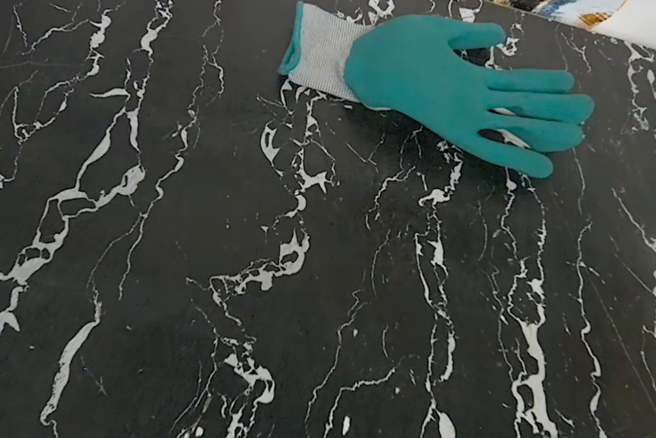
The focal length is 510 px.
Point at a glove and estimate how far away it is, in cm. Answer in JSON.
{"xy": [394, 67], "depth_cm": 35.8}
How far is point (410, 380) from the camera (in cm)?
28.1
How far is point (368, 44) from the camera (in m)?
0.373
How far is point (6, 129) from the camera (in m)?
0.312
